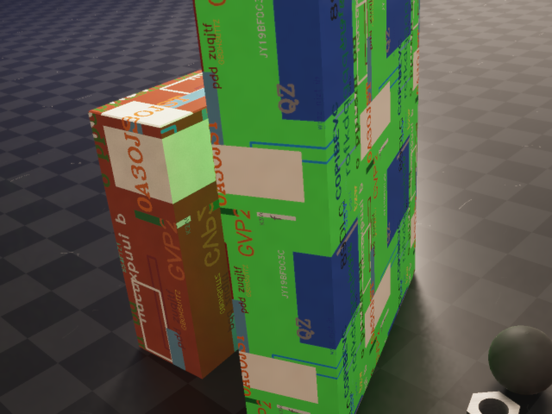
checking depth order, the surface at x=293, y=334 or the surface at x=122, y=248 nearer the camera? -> surface at x=293, y=334
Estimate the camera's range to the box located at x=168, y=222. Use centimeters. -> 38
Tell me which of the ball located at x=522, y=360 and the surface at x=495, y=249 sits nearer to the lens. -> ball located at x=522, y=360
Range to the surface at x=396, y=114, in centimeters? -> 40
